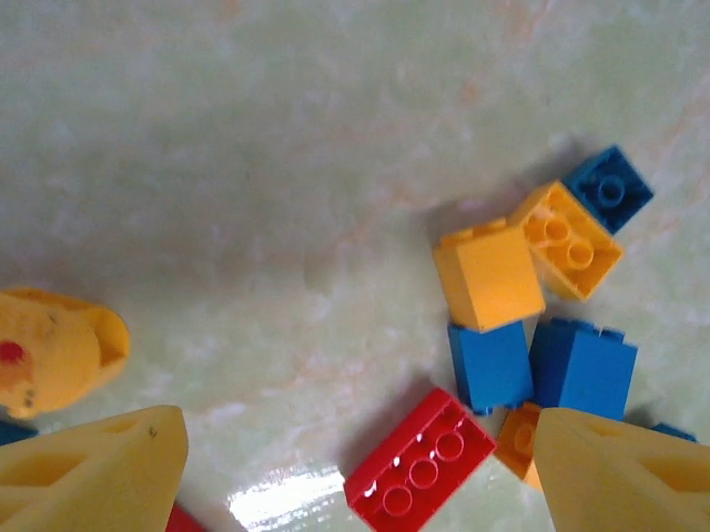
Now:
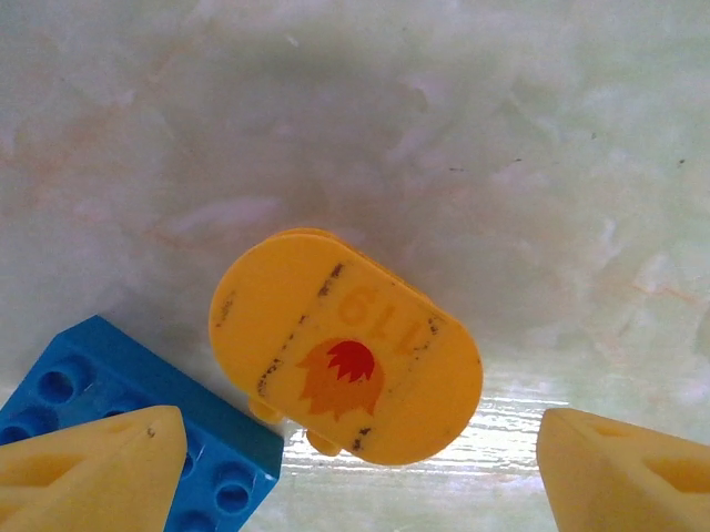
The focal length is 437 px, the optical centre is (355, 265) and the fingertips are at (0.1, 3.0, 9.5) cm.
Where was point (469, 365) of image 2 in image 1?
[85, 333]
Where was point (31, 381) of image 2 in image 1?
out of view
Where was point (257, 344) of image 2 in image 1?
out of view
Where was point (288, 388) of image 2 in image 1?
out of view
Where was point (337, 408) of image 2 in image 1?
[8, 385]
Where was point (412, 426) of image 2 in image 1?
[60, 381]
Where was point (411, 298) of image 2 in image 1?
[34, 307]
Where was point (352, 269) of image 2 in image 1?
out of view
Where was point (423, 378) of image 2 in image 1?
[56, 350]
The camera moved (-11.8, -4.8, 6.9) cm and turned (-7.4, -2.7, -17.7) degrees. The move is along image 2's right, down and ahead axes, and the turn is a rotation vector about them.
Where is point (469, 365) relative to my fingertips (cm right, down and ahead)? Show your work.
Match in image 1: (85, 333)
Lens distortion: small
Corrected for the turn = (85, 333) rotated by (7.4, 2.7, 17.7) degrees = (113, 196)
Parallax in x = 113 - 469 = -356 px
Pixels from centre = 113 - 355 = -242 px
Depth = (focal length * move right - pixels from centre * move ahead) / parallax = (437 * (-11.8) - (-242) * 6.9) / (-356) = (-5156.6 - (-1669.8)) / (-356) = -3486.8 / (-356) = 9.8 cm
Right of the camera = (x - centre x) * depth / focal length = (469 - 355) * 9.8 / 437 = 2.6 cm
Down from the camera = (y - centre y) * depth / focal length = (365 - 265) * 9.8 / 437 = 2.2 cm
Offset = (right, down, depth) - fingertips = (2.6, 2.2, 9.8) - (0.1, 3.0, 9.5) = (2.5, -0.8, 0.3) cm
Between the fingers? maybe
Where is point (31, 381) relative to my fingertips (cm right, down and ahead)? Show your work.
Match in image 1: out of view, so can't triangulate
Estimated depth: about 9.8 cm
Right of the camera = (x - centre x) * depth / focal length = (31 - 355) * 9.8 / 437 = -7.3 cm
Down from the camera = (y - centre y) * depth / focal length = (381 - 265) * 9.8 / 437 = 2.6 cm
Offset = (right, down, depth) - fingertips = (-7.3, 2.6, 9.8) - (0.1, 3.0, 9.5) = (-7.4, -0.4, 0.3) cm
Between the fingers? no
